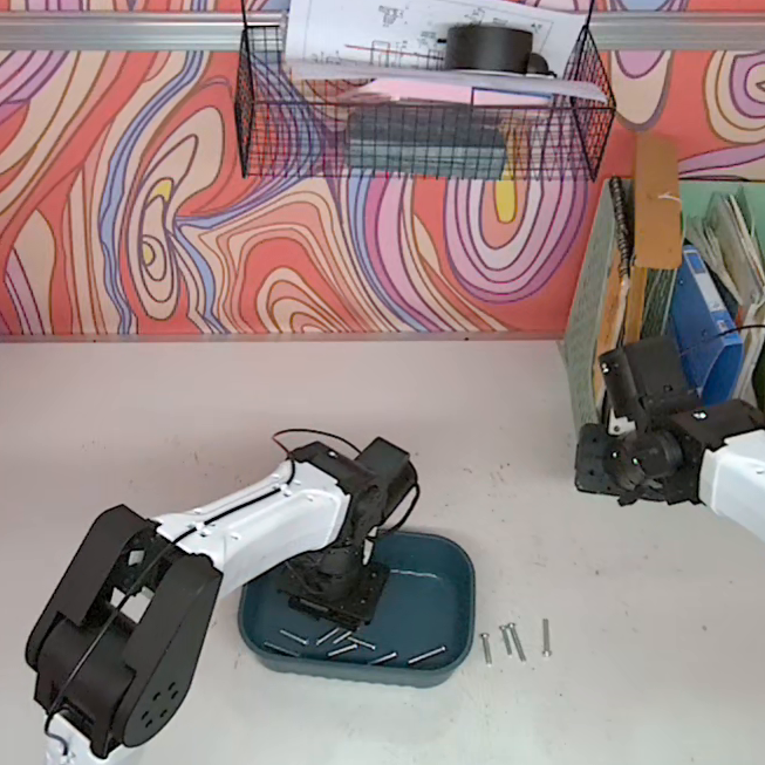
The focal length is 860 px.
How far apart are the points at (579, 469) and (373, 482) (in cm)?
23.5
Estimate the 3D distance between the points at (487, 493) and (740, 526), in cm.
45.6
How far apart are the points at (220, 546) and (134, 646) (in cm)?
8.3
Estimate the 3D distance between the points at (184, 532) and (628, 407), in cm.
40.0
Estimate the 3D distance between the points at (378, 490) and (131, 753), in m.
0.29
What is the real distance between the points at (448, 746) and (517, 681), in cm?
10.7
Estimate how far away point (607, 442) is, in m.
0.83
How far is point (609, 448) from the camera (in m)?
0.82
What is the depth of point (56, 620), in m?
0.55
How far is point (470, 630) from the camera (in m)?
0.88
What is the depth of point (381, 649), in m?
0.93
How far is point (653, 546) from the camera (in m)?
1.01
